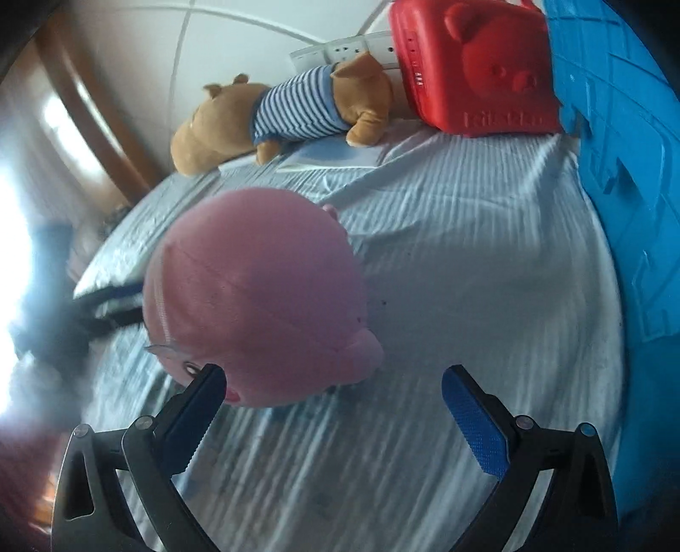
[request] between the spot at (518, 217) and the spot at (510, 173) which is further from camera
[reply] the spot at (510, 173)
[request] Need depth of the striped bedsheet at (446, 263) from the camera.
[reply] about 20.5 centimeters
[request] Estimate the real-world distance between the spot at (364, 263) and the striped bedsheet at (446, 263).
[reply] about 7.2 centimeters
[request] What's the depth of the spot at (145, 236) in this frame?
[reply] about 44.4 centimeters
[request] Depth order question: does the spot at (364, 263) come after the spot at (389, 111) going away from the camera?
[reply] no
